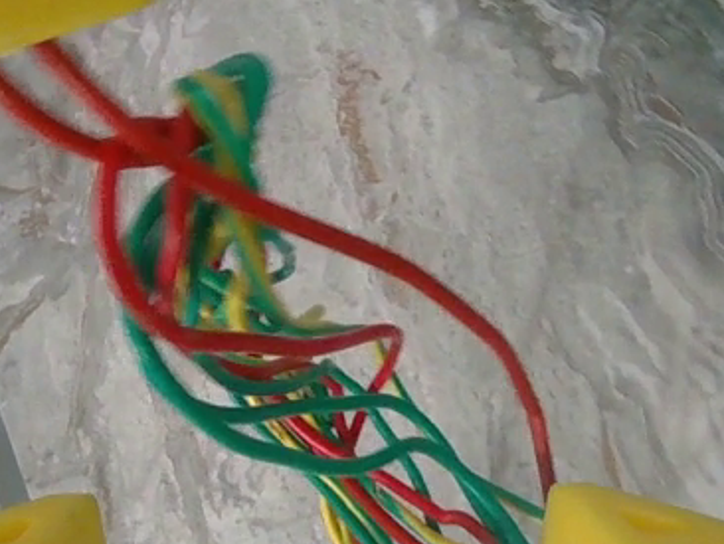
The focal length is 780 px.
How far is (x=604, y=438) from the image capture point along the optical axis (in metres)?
0.23

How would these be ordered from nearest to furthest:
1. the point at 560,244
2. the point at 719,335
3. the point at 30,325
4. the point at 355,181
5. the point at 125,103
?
the point at 719,335 → the point at 560,244 → the point at 355,181 → the point at 30,325 → the point at 125,103

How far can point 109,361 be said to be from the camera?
319 mm

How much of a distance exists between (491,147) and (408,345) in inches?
3.07

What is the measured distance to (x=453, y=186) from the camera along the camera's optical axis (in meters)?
0.28

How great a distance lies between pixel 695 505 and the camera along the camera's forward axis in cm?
21.1

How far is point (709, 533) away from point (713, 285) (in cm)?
16.6

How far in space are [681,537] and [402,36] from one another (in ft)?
0.89

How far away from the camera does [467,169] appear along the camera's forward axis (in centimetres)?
28.1

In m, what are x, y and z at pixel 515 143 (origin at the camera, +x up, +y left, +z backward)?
(0.046, -0.054, -0.277)

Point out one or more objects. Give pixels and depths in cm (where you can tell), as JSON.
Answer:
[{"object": "counter", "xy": [709, 194], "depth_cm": 24.1}, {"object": "cables", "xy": [198, 145]}]

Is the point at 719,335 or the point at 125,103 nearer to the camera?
the point at 719,335

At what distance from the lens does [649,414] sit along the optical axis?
0.736 feet

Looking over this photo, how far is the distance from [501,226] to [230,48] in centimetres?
17.5

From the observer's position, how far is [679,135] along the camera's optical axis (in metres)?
0.25

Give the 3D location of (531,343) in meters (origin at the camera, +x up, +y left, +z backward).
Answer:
(-0.022, -0.053, -0.247)

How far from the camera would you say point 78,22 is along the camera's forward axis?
0.07m

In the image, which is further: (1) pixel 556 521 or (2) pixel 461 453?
(2) pixel 461 453
